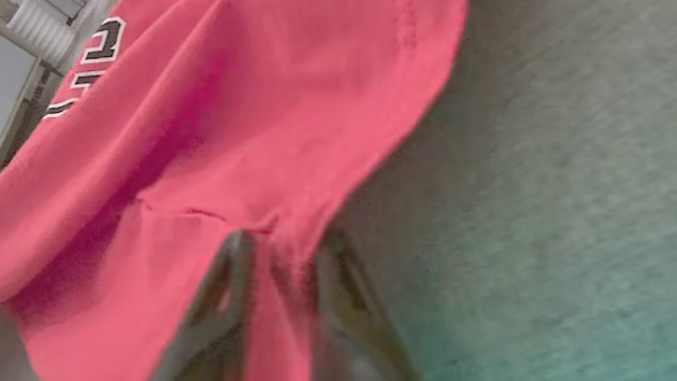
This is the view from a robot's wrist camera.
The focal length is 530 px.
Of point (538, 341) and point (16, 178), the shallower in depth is point (538, 341).
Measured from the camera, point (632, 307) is 3.5 in away.
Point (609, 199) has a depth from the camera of 3.9 in.
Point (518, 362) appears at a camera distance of 3.8 in.
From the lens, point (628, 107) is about 4.1 in away.
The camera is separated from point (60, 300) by 7.4 in.
